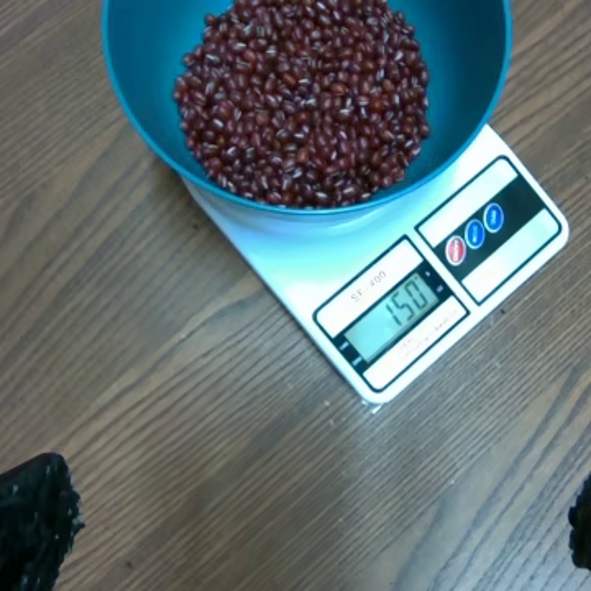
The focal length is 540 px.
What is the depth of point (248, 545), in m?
0.279
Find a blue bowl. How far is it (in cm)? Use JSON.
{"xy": [150, 27], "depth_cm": 24.1}
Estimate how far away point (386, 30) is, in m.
0.273
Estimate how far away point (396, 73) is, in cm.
26.8
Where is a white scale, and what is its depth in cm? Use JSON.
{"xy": [388, 279], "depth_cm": 28.5}
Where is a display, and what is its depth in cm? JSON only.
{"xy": [403, 309], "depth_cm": 28.5}
